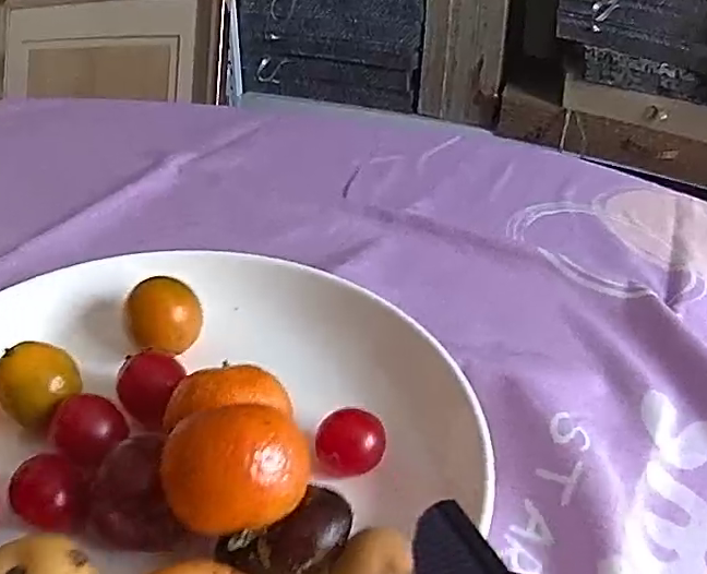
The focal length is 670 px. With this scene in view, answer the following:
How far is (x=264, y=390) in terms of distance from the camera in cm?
23.9

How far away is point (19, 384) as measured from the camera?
247mm

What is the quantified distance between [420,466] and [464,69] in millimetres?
1167

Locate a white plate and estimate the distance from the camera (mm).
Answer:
(443, 392), 273 mm

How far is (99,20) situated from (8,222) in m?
1.059

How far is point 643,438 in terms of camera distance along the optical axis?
297 millimetres

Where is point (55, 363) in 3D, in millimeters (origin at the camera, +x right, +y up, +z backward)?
(-123, -32, -257)

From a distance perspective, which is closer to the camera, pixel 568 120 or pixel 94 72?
pixel 568 120

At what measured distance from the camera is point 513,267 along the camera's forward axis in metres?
0.424

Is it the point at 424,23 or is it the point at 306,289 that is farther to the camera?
the point at 424,23

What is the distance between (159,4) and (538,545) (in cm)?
131.4

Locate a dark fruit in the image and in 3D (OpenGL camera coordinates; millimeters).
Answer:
(294, 534), at (-16, -78, -203)

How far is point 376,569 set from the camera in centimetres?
20.2

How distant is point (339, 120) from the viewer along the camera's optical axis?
2.116 ft

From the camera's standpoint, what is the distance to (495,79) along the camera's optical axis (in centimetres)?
128.8

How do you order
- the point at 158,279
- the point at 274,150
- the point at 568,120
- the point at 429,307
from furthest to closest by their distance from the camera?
1. the point at 568,120
2. the point at 274,150
3. the point at 429,307
4. the point at 158,279

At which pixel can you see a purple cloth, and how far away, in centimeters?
(704, 480), 28.0 centimeters

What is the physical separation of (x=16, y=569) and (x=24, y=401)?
0.095 metres

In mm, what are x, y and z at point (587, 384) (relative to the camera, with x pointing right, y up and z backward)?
(123, -47, -329)

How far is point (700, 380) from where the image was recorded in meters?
0.336
